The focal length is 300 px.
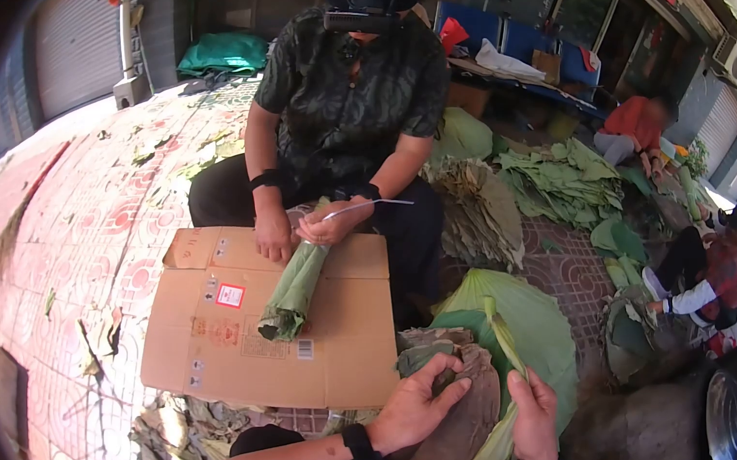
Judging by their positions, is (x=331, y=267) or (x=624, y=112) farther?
(x=624, y=112)

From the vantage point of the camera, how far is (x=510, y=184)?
1.305m

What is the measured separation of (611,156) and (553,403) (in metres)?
1.525

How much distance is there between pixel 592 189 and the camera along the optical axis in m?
1.023

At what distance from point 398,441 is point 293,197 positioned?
0.587 metres

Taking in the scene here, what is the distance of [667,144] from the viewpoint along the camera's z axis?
1295mm

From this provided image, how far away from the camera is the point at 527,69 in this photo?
134.8 cm

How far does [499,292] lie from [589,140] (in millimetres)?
1573

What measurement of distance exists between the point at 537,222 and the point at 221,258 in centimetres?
120.3

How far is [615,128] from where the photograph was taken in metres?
1.176

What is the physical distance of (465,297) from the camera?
2.245 ft

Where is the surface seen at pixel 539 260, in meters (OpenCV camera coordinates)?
(0.665, 0.114, 1.024)

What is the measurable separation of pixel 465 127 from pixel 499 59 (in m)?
0.571

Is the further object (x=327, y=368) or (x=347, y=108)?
(x=347, y=108)

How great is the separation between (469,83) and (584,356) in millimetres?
1517

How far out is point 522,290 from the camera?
717 mm

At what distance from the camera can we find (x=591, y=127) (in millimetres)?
1517

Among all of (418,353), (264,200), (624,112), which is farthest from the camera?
(624,112)

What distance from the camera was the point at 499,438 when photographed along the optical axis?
249 millimetres

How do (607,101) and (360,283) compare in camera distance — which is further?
(607,101)

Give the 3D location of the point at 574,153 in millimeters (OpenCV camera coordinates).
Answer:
(894, -360, 1062)

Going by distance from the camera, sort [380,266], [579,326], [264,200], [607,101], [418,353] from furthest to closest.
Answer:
[607,101] > [579,326] > [380,266] > [264,200] > [418,353]

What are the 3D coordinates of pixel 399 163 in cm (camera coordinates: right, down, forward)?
(6.0, -13.2, 58.1)
